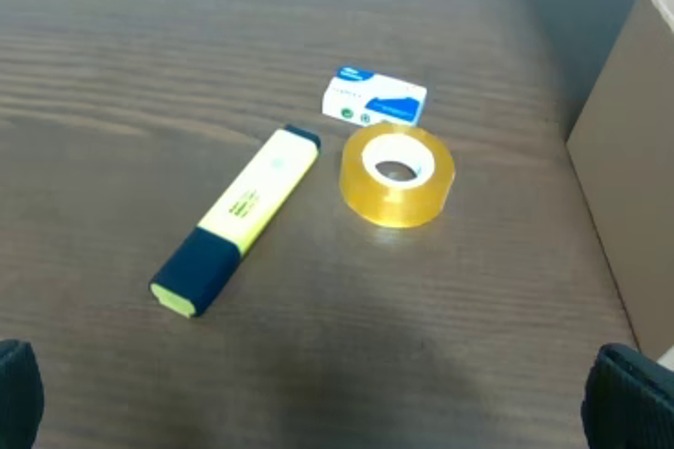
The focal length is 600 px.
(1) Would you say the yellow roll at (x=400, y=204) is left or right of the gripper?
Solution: The answer is right.
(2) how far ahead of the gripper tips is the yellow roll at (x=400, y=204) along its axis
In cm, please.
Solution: Around 17.3 cm to go.
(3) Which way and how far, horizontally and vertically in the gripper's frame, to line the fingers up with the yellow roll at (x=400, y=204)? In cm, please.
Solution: The gripper should go 4.4 cm to the right and 6.8 cm down.
